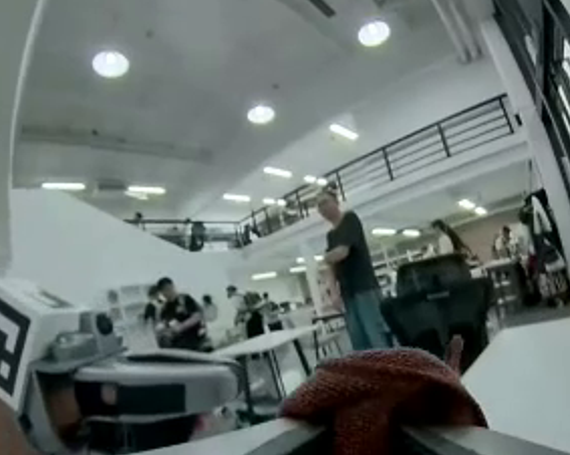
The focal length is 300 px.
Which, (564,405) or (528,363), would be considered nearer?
(564,405)

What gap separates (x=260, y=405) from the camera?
276.9 cm

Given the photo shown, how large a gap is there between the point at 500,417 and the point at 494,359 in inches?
14.67

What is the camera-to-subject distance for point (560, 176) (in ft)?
10.387

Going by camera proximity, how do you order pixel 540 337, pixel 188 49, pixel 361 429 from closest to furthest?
1. pixel 361 429
2. pixel 540 337
3. pixel 188 49

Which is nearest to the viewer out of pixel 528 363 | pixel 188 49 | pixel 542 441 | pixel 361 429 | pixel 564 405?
pixel 361 429

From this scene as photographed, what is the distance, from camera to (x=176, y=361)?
23.4 centimetres

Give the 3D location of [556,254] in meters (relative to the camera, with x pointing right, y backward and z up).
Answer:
(3.651, -3.074, -0.275)

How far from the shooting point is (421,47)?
16.869 feet

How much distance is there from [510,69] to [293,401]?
222.82 inches

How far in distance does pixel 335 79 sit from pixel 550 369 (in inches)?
256.06

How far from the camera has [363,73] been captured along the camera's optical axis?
5.766m

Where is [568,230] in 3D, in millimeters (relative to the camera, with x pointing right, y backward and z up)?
(3805, -3009, 78)

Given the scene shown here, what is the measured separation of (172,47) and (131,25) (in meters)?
0.754

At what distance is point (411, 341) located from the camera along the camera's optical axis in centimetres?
131.9

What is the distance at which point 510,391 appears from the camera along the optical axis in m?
0.465

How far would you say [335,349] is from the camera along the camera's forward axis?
368.4 centimetres

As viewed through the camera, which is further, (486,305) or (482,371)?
(486,305)

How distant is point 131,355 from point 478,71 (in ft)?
21.952

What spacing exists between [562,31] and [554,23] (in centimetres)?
37.5

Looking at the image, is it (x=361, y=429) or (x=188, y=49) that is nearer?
(x=361, y=429)

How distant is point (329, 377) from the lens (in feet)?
0.305

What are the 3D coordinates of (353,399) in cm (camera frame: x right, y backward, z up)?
(2.0, -8.6, -5.5)
